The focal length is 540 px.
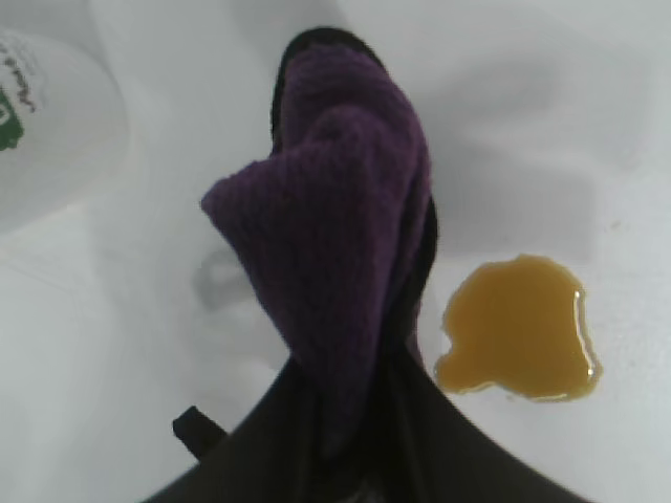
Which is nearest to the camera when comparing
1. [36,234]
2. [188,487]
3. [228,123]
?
[188,487]

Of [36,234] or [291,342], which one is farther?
[36,234]

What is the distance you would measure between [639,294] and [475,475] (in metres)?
0.114

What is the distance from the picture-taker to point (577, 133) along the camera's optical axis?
15.3cm

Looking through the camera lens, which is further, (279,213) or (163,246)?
(163,246)

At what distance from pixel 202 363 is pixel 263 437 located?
0.133 metres

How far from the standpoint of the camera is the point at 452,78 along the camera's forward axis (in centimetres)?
15.8

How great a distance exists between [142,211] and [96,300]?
0.143 ft

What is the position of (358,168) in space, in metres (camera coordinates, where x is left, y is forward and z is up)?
(-0.003, 0.094, 0.013)

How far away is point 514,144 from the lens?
158mm

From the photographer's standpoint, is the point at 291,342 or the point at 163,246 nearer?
the point at 291,342

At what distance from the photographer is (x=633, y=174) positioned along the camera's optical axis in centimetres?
15.1

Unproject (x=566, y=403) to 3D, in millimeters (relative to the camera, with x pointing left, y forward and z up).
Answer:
(-72, 171, -52)

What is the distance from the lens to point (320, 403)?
0.097m

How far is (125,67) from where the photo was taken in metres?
0.184

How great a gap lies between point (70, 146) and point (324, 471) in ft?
0.522

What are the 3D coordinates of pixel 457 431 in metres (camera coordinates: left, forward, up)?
(-0.018, 0.080, -0.028)

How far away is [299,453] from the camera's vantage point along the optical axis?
0.075 m

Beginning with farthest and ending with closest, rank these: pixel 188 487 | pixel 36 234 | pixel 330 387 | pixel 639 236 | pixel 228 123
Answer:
pixel 36 234
pixel 228 123
pixel 639 236
pixel 330 387
pixel 188 487

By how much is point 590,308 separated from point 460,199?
50mm

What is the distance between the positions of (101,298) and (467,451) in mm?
174

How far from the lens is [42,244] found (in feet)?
0.693

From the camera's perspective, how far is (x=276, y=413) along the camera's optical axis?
0.283 ft
